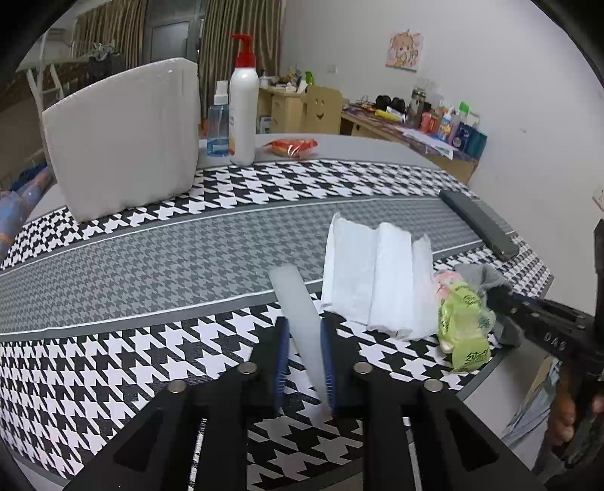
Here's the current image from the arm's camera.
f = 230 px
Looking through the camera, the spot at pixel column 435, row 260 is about 21.5 cm away.
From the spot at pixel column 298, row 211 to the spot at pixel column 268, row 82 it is 271.4 cm.
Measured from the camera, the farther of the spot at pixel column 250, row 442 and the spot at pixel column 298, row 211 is the spot at pixel column 298, row 211.
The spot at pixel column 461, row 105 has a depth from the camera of 76.5 cm.
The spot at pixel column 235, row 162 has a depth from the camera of 30.6 cm.
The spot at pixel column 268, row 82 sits 203.3 cm from the camera.
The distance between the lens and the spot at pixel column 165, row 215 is 21.3 cm.
